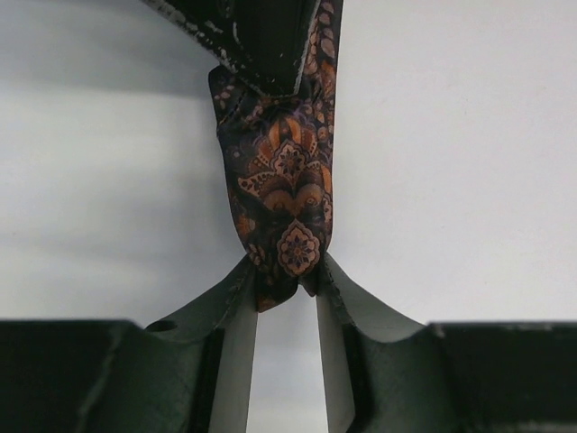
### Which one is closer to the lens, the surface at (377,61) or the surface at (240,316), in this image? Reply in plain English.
For the surface at (377,61) versus the surface at (240,316), closer to the camera is the surface at (240,316).

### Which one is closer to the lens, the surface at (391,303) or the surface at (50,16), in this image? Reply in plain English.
For the surface at (391,303) versus the surface at (50,16), closer to the camera is the surface at (50,16).

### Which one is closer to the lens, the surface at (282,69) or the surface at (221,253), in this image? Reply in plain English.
For the surface at (282,69) versus the surface at (221,253), closer to the camera is the surface at (282,69).

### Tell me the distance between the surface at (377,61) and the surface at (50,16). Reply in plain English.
Measured in 3D, the distance from the surface at (377,61) to the surface at (50,16) is 12.1 centimeters.

